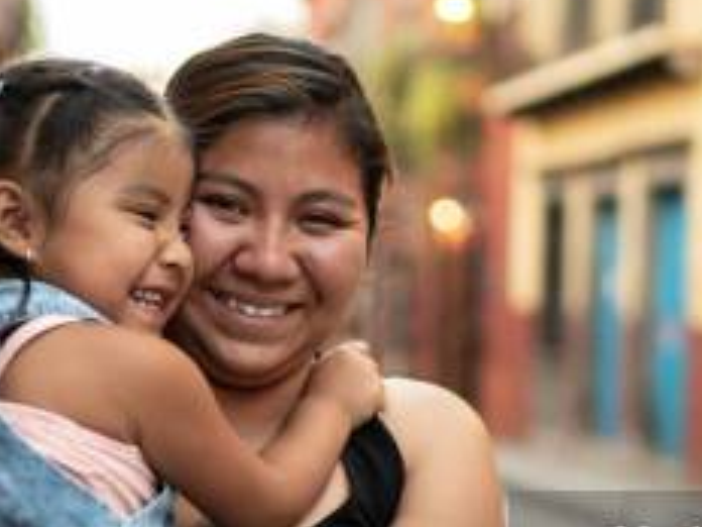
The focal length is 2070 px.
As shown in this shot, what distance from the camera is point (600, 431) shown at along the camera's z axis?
19937mm

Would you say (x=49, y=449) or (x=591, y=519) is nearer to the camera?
(x=49, y=449)

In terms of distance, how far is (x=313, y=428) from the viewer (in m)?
1.83

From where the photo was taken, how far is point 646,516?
3.66 m

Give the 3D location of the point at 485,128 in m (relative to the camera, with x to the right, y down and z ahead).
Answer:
(1.54, -1.54, 23.84)

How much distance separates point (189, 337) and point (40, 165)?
261 millimetres

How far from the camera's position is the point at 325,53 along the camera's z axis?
1.96 meters

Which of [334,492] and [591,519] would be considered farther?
[591,519]

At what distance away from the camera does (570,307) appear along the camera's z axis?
21.1 meters

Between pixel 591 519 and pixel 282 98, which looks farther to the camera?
pixel 591 519

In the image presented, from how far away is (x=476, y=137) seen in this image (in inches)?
945

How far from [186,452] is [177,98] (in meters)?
0.39

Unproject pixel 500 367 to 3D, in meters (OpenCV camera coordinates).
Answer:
(1.70, 1.18, 23.46)

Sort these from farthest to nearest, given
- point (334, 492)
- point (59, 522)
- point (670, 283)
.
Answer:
point (670, 283)
point (334, 492)
point (59, 522)

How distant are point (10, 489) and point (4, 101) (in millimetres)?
377

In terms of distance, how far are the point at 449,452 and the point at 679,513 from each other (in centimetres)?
162

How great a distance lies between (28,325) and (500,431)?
70.6ft

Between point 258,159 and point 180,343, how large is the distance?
0.20 meters

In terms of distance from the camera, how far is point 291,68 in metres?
1.91

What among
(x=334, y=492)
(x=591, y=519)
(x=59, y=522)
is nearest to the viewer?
(x=59, y=522)

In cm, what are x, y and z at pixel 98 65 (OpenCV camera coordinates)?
(-22, -17, 179)

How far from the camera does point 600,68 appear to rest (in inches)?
710

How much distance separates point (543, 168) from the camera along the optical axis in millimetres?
21782
